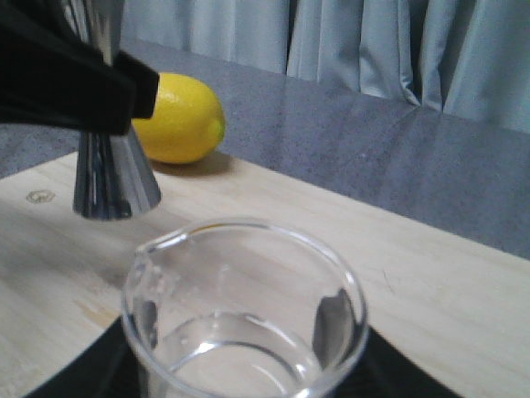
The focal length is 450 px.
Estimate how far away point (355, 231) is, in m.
0.282
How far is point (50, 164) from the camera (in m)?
0.333
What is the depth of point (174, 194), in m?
0.306
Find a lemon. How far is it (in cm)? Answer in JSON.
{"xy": [185, 128], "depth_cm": 30.7}
